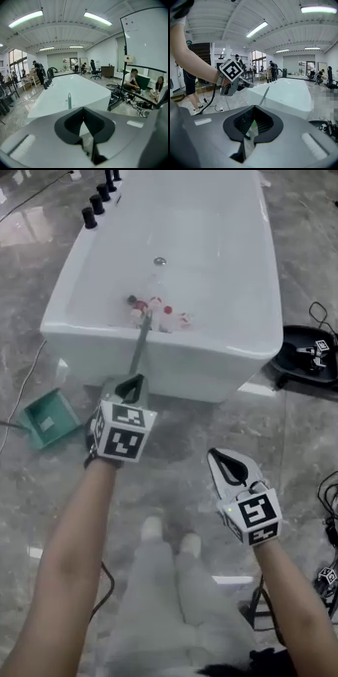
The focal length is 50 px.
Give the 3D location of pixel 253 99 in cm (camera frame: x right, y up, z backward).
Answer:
(-1.1, -19.9, -60.4)

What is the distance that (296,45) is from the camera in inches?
87.07

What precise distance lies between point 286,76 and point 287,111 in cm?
572.4

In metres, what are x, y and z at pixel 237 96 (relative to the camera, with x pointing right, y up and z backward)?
(-0.558, -0.422, -1.644)

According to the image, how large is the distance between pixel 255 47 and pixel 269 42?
117.2cm

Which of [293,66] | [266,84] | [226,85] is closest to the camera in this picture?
[226,85]

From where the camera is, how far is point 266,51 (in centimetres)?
413.9

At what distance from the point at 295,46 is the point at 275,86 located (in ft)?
15.12

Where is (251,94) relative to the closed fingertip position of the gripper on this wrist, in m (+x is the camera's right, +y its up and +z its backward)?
(-0.024, -0.071, -0.498)

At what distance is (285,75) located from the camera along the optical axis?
4.61 m

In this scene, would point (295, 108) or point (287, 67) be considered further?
point (287, 67)

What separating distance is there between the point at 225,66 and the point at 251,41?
374.3 centimetres

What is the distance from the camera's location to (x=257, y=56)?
477.8cm

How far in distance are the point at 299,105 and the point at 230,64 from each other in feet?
1.58

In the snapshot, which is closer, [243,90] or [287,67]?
[243,90]

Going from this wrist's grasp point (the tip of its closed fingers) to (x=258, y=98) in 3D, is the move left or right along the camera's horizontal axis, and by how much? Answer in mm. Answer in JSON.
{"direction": "right", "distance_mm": 50}

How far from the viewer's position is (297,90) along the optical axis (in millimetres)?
516

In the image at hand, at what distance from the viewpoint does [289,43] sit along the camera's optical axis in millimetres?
2457

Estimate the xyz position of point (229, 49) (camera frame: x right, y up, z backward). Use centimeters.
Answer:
(-139.8, 197.9, -236.9)

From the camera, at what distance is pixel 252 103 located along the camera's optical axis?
0.63 metres

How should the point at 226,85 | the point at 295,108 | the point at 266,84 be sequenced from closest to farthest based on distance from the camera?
the point at 226,85 < the point at 295,108 < the point at 266,84

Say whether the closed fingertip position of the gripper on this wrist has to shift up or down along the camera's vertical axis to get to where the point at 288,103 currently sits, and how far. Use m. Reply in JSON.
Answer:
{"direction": "down", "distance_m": 0.097}

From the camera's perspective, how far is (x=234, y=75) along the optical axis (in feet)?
0.61

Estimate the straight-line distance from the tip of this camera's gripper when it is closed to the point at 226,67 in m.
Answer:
0.16

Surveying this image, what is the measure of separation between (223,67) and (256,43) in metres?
3.94

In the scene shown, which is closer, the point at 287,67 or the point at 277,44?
the point at 277,44

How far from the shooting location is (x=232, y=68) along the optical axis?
175 millimetres
